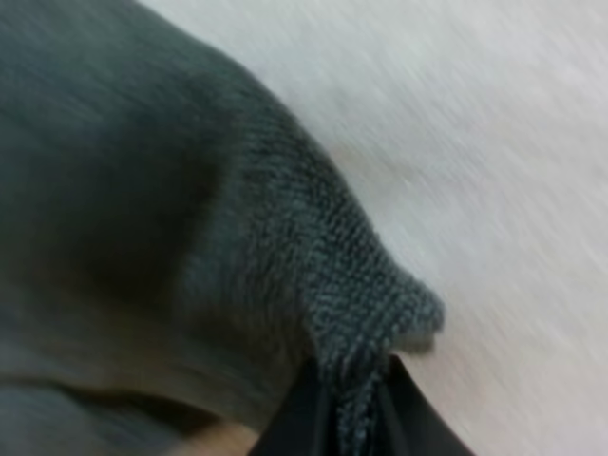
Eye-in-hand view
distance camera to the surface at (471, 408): 11 inches
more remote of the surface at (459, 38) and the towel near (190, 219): the surface at (459, 38)
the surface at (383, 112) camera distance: 11 inches
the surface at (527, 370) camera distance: 12 inches
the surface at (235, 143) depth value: 9 inches
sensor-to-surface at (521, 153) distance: 12 inches
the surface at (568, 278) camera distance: 12 inches
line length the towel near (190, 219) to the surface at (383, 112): 4 inches
